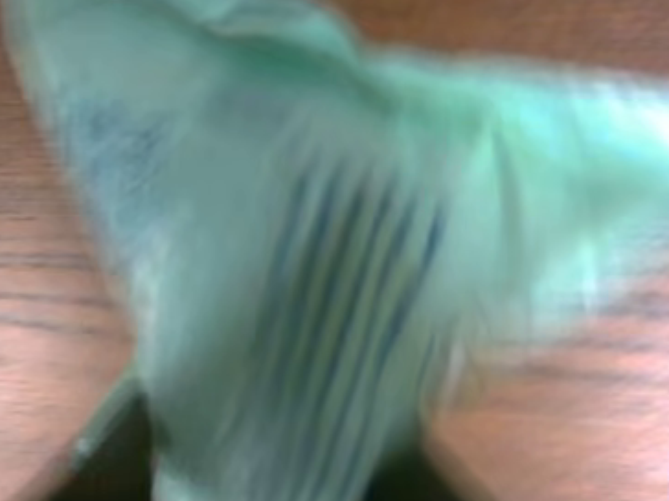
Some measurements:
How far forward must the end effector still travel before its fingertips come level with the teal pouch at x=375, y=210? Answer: 5.4 cm
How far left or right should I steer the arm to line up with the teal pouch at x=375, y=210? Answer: right: 2.9 cm
